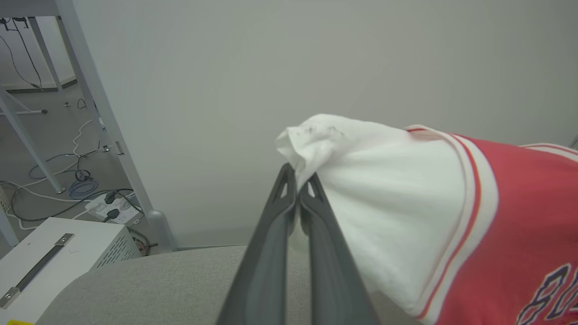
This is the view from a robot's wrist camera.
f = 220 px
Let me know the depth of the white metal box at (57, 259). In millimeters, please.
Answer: 518 millimeters.
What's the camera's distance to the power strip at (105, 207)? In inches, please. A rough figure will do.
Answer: 33 inches.
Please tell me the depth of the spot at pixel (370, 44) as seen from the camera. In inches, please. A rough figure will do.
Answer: 16 inches.
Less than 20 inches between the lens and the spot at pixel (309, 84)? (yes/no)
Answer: Yes.
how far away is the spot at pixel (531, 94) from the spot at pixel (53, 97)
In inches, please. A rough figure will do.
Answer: 123 inches.
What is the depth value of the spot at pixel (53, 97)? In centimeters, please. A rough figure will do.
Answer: 194 centimeters.
